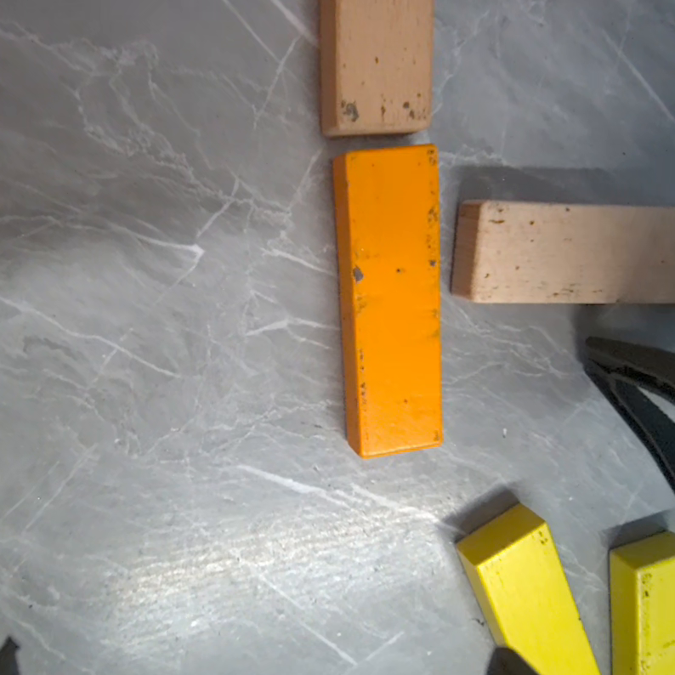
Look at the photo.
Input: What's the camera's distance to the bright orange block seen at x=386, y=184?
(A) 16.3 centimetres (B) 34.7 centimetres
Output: (A)
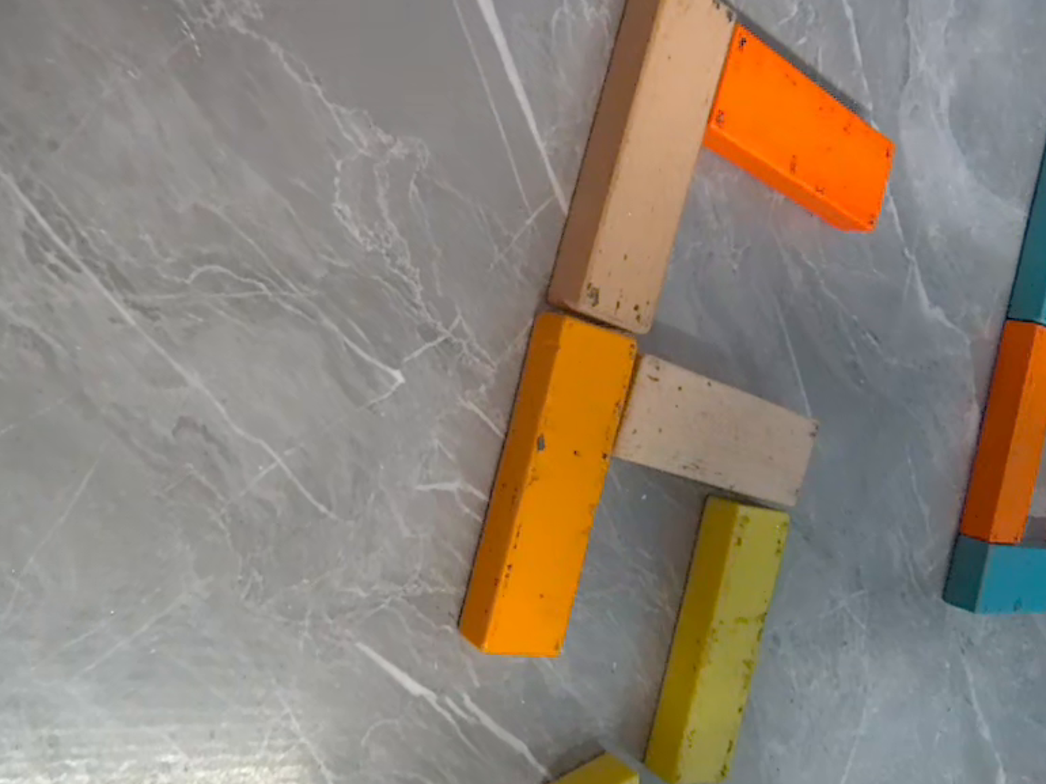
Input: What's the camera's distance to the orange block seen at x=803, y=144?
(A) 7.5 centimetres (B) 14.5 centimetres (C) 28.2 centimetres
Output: (C)
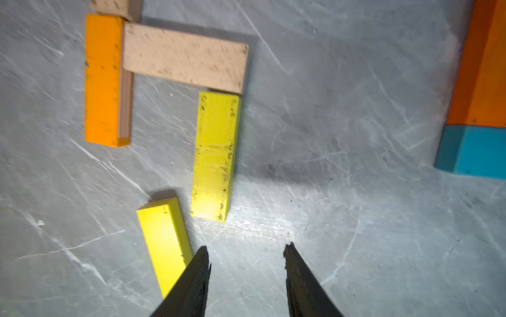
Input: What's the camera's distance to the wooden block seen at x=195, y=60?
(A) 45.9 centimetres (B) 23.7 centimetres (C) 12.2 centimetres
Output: (C)
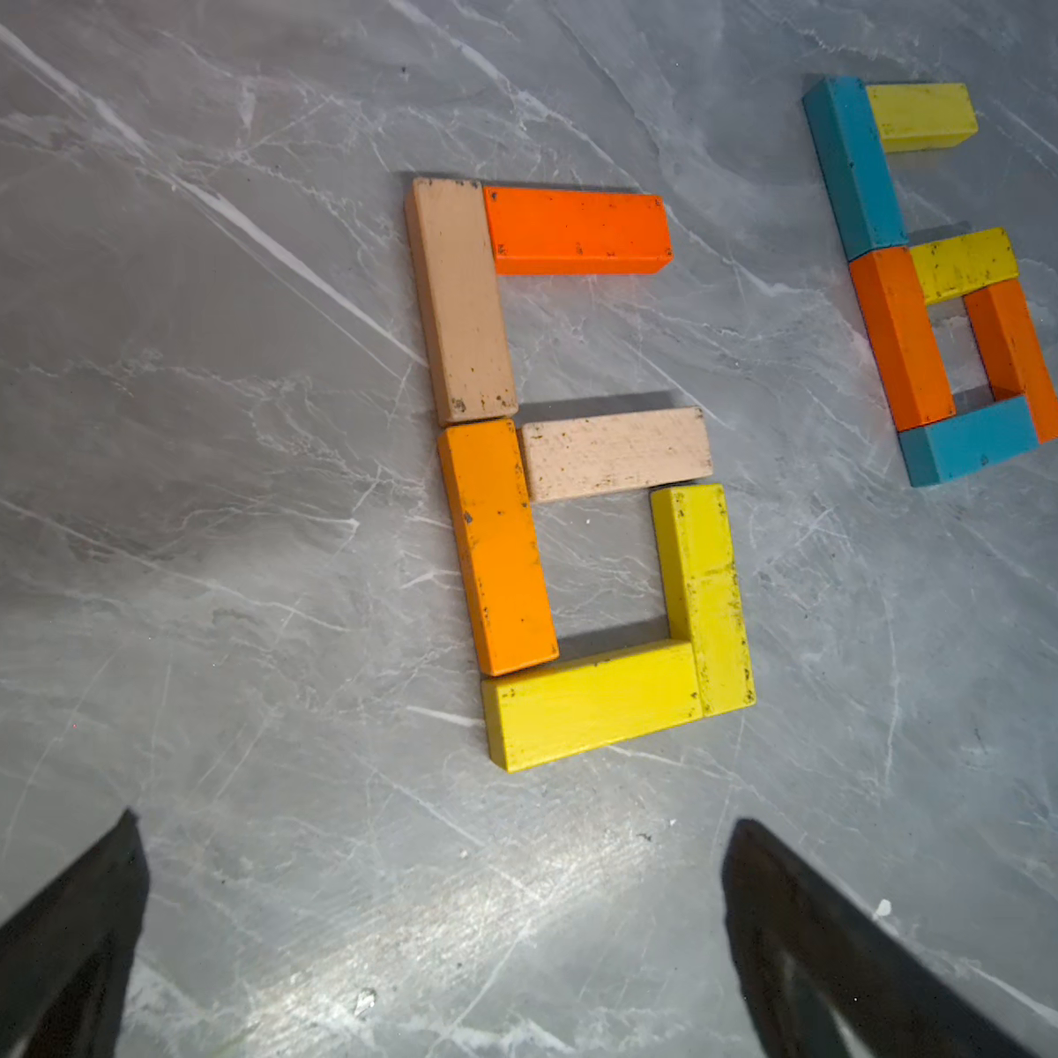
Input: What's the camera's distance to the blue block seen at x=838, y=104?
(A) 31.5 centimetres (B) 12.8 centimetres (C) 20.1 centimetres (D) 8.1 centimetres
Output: (A)
